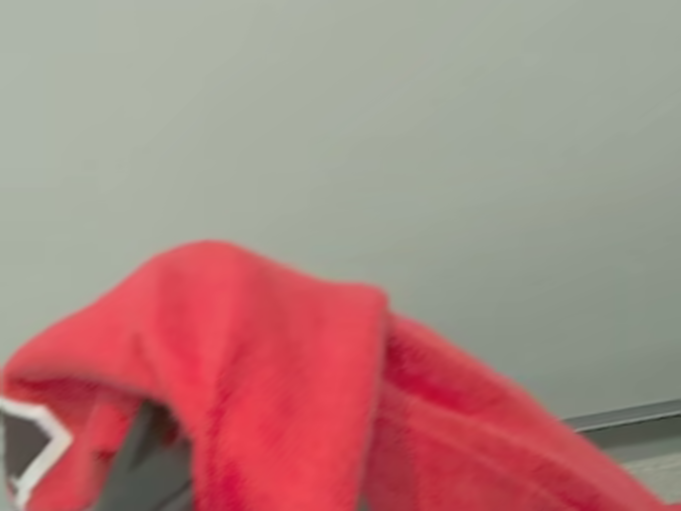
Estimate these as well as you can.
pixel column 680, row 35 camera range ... 48.6 centimetres.
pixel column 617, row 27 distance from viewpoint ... 48.0 centimetres.
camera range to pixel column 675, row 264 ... 58.5 centimetres.
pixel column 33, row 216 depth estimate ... 52.0 centimetres.
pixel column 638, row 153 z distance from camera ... 52.9 centimetres.
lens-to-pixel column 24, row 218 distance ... 51.9 centimetres.
